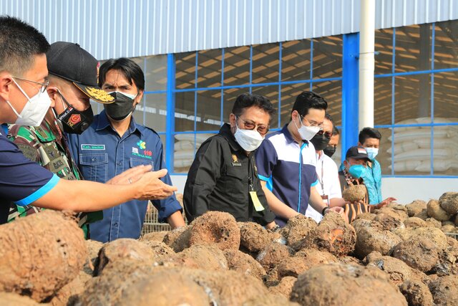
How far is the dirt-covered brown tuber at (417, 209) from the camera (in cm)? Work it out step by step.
Edge pixels: (405, 207), (426, 207)
Physical size ≈ 31.5 cm
Size in the image = 426 - 405 = 21 px
Focal length ≈ 480 px
Depth = focal length · physical size / size in the image = 480 · 31.5 / 21 = 720.0 cm
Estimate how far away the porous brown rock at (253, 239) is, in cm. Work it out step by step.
Edge pixels: (240, 238), (272, 238)
Physical size ≈ 18.1 cm
Size in the image = 272 - 240 = 32 px
Depth = focal length · physical size / size in the image = 480 · 18.1 / 32 = 271.5 cm
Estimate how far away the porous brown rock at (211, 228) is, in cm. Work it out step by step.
Edge pixels: (189, 230), (240, 230)
Physical size ≈ 26.6 cm
Size in the image = 240 - 189 = 51 px
Depth = focal length · physical size / size in the image = 480 · 26.6 / 51 = 250.4 cm
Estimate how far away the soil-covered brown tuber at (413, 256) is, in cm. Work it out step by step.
Edge pixels: (392, 254), (438, 254)
Physical size ≈ 25.0 cm
Size in the image = 438 - 392 = 46 px
Depth = focal length · physical size / size in the image = 480 · 25.0 / 46 = 260.9 cm
